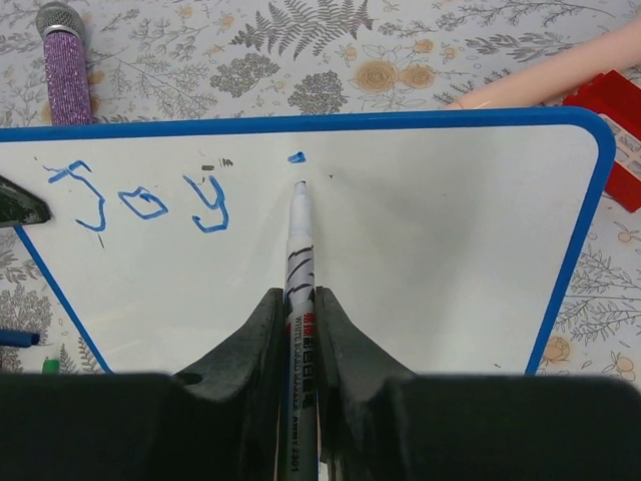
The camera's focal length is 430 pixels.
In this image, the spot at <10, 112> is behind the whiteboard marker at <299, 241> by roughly 335mm.
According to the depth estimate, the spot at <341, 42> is 455mm from the camera.
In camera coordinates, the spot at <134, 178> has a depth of 210mm.
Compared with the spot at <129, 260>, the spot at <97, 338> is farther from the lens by 53mm.
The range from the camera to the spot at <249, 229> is 219mm.
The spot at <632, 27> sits 367mm from the camera.
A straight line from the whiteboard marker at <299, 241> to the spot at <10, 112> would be 512mm long.
